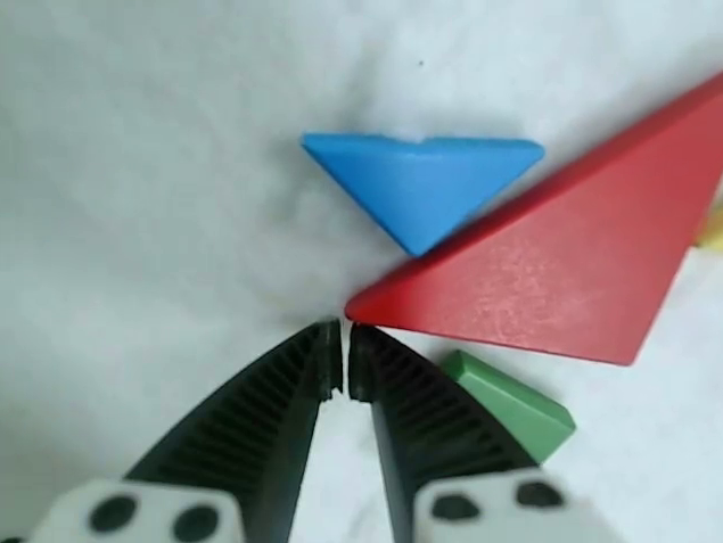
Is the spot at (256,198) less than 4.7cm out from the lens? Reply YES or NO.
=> NO
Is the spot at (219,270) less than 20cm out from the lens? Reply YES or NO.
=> YES
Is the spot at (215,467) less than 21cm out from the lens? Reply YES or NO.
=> YES
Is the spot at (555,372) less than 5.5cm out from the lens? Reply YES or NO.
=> NO
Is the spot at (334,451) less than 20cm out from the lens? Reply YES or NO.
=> YES
